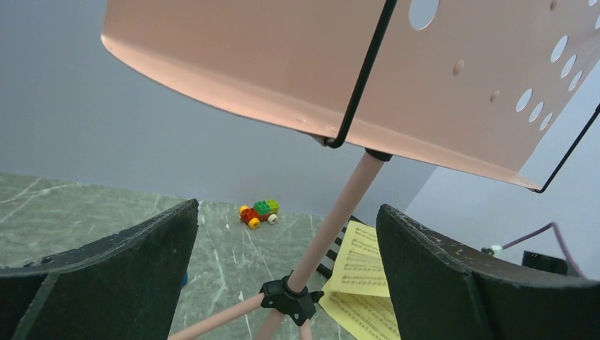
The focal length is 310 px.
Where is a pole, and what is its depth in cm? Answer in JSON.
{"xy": [339, 212], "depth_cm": 27.9}
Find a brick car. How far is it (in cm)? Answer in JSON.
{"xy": [259, 212], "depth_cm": 78.0}
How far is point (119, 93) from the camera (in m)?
0.59
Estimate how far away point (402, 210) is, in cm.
107.9
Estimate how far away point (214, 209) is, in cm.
77.1
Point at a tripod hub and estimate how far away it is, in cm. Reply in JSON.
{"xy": [286, 296], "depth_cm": 32.4}
